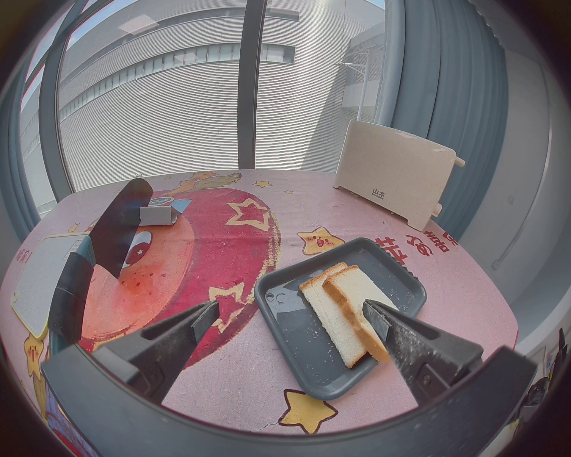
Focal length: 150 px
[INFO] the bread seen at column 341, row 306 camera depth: 11cm.
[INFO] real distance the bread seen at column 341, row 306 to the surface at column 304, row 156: 75cm.
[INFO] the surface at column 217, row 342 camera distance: 9cm.
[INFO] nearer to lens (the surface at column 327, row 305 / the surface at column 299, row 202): The surface at column 327, row 305.
